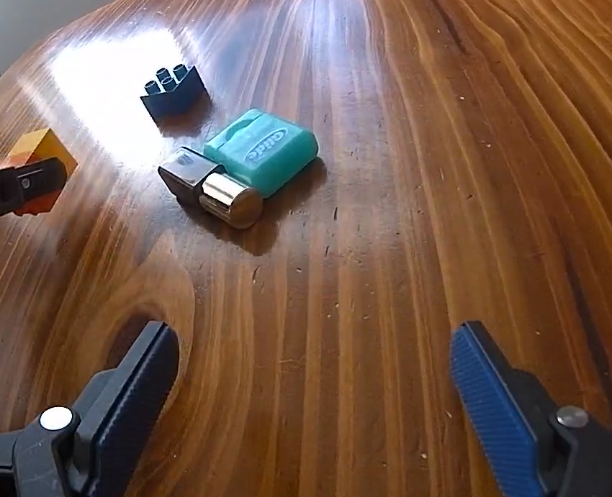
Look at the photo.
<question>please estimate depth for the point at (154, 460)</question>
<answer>136 millimeters</answer>
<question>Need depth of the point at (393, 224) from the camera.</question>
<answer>170 millimeters</answer>
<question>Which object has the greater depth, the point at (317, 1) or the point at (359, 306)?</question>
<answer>the point at (317, 1)</answer>
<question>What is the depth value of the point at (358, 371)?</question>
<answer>138 millimeters</answer>
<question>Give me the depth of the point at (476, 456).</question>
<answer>111 millimeters</answer>
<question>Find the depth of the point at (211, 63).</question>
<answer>314 millimeters</answer>
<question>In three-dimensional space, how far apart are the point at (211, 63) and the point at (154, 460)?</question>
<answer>280 millimeters</answer>
